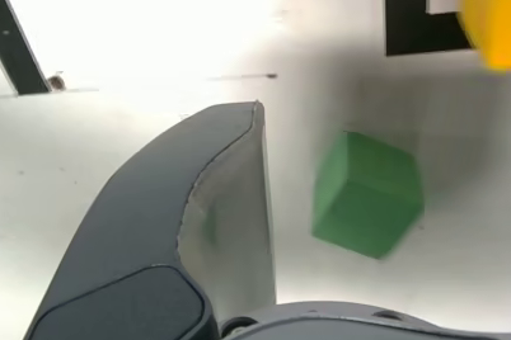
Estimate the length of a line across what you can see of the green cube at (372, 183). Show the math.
True size ≈ 5.5 cm
Opposite edges: (349, 249), (387, 144)
Size in the image = √((387 - 349)² + (249 - 144)²) = 112 px
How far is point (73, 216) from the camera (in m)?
0.311
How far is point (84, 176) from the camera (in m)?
0.290
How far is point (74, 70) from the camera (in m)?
0.247
